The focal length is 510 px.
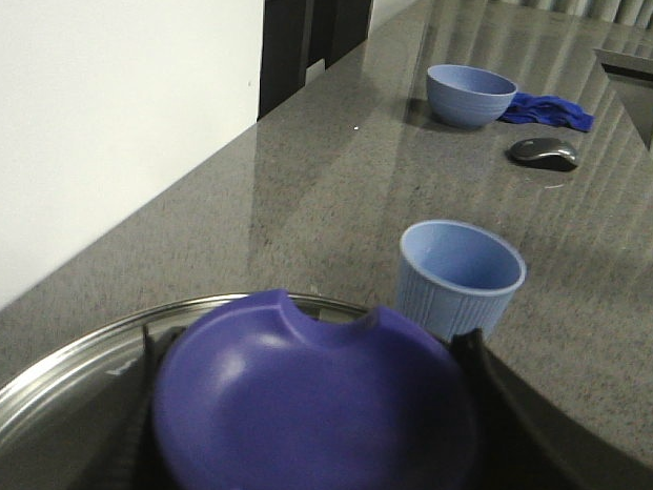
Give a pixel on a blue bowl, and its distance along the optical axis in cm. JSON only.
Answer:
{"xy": [471, 94], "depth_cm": 76.7}

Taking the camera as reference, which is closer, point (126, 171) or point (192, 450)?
point (192, 450)

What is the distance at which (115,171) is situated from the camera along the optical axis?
0.459 meters

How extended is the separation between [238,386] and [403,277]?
26.8cm

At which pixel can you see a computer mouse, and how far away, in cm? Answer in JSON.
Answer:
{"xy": [543, 154], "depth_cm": 72.7}

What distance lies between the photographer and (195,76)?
0.542 m

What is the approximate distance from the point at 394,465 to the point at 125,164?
44.4cm

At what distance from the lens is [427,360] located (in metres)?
0.095

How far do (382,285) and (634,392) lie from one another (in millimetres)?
213

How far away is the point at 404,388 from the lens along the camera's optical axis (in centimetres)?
9.3

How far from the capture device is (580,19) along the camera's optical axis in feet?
6.756

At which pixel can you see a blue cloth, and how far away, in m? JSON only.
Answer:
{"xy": [550, 110], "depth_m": 0.904}

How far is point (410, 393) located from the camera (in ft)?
0.304

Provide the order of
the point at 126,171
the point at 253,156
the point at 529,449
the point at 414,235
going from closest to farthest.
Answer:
the point at 529,449 → the point at 414,235 → the point at 126,171 → the point at 253,156

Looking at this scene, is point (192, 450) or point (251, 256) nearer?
point (192, 450)

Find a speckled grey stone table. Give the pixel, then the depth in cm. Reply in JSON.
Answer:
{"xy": [333, 189], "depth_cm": 60.8}

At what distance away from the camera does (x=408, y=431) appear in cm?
8.9

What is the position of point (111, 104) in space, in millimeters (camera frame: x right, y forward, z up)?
(-179, 426, 117)

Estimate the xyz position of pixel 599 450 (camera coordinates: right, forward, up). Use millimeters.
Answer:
(36, 69, -27)

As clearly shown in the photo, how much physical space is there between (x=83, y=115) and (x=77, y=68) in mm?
36

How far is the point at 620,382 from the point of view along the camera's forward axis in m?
0.417

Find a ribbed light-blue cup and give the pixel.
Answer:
(461, 279)
